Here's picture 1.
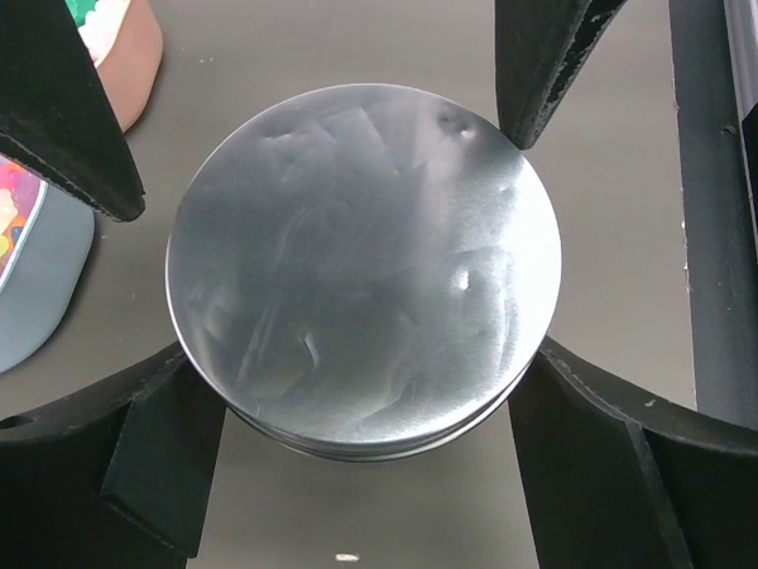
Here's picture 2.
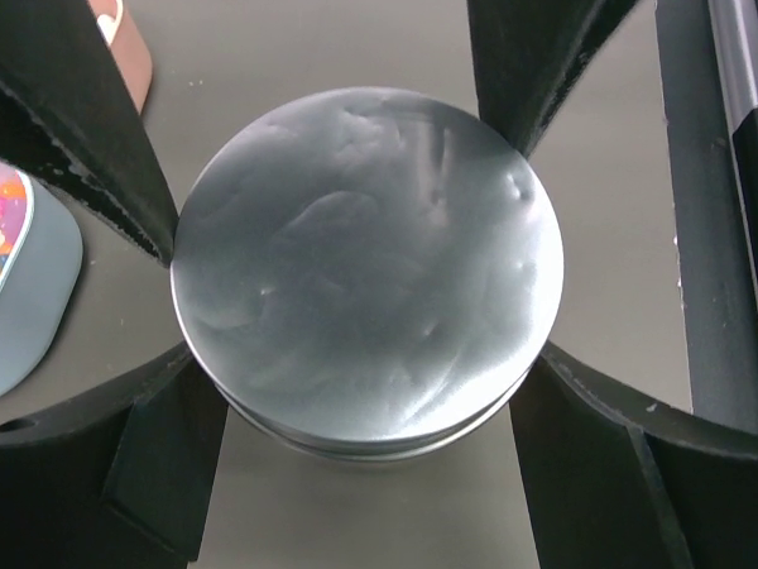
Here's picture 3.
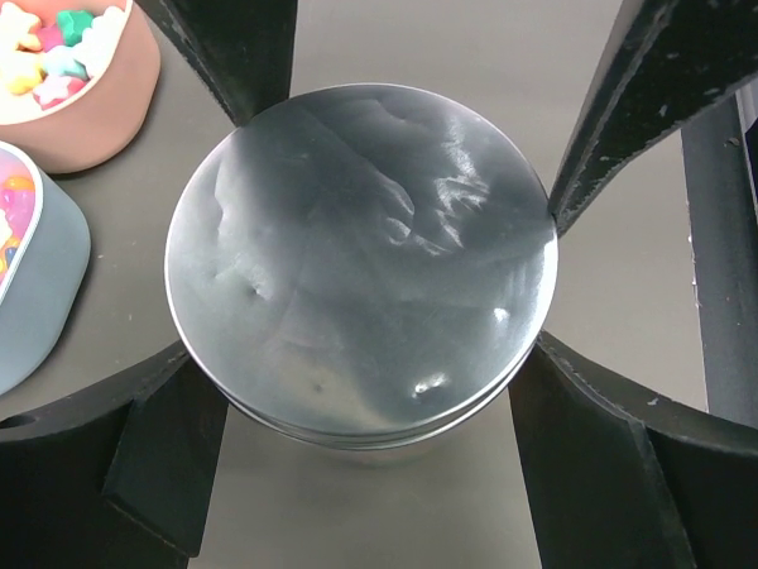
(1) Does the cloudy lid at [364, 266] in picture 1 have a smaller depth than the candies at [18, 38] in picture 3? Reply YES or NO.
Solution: YES
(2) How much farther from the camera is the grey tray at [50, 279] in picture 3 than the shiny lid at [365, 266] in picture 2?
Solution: 3.5 inches
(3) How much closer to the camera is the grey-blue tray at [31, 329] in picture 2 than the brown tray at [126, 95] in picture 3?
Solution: 1.5 inches
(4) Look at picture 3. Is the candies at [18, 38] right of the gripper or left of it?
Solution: left
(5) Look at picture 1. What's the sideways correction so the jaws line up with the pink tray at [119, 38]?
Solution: 4.4 inches left
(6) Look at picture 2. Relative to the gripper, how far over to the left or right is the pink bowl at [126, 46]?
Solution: 4.6 inches left
